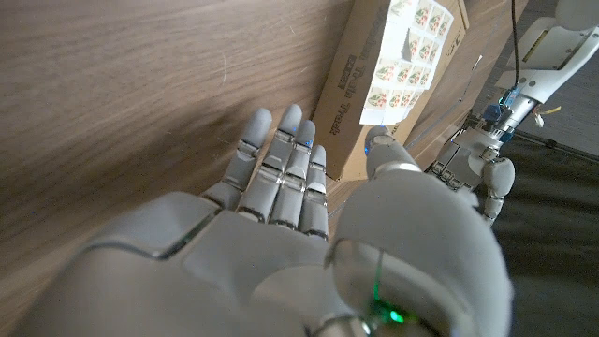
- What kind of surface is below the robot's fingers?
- It is a brown surface with a wood-grain look.
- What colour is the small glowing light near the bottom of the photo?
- The small glowing light is green.
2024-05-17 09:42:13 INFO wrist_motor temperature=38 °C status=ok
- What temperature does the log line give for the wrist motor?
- The log line gives a wrist motor temperature of 38 °C.
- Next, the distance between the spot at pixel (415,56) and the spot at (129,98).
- approximately 9.4 inches
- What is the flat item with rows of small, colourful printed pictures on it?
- A sheet of stickers or labels
